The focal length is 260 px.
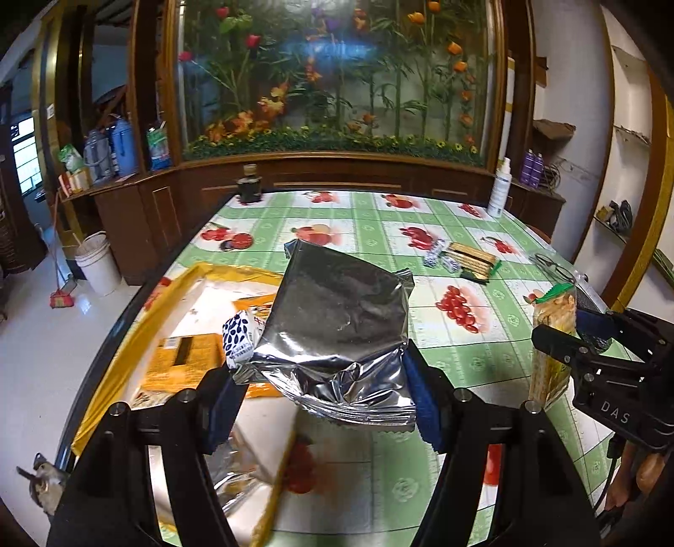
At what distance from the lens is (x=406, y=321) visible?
10.7 centimetres

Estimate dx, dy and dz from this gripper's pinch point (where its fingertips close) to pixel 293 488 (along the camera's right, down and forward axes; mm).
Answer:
(-24, 137, 26)

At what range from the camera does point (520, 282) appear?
369mm

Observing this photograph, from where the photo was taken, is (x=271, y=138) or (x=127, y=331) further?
(x=271, y=138)

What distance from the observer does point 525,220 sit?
3.895 ft

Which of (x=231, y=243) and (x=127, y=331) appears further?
(x=231, y=243)

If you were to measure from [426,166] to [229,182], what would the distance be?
1.048 m

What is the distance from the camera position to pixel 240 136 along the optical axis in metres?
1.159

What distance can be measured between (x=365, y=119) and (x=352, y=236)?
1018mm

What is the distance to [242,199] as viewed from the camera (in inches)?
24.19

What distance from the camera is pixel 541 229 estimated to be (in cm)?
121.1

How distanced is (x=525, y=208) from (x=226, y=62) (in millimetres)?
1833

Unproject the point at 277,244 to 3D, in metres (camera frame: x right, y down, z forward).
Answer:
(-0.082, -0.056, 0.454)

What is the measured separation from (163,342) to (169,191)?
1.322 metres

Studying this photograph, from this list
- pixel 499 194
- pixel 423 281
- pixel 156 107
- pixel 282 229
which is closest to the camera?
pixel 423 281

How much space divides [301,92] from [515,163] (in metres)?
1.334

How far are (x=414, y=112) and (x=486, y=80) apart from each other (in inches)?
21.12

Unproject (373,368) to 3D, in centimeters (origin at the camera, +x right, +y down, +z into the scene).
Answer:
(1.9, 3.5, 9.3)

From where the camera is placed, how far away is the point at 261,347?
91 millimetres

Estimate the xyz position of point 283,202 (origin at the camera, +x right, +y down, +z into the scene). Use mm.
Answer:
(-100, -181, 615)

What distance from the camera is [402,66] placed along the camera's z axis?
0.970 m

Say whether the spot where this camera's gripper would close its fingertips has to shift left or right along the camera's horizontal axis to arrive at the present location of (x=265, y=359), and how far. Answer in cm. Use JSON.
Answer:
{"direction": "left", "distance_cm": 2.1}

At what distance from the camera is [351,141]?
1.211 meters

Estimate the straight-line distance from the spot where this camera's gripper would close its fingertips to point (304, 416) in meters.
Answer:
0.126

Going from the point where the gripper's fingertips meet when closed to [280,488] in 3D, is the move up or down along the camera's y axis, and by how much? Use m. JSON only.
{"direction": "down", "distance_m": 0.133}

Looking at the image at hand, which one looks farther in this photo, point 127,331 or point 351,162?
point 351,162

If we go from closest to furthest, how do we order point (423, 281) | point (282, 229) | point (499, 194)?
point (423, 281) < point (282, 229) < point (499, 194)
